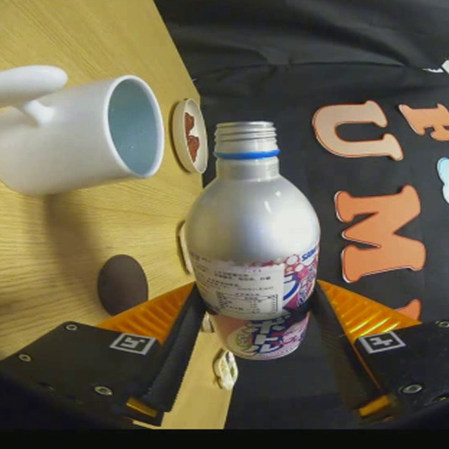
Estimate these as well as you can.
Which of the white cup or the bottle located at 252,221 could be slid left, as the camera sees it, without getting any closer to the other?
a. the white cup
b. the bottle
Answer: a. the white cup
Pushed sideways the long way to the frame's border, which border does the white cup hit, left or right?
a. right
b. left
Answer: a. right
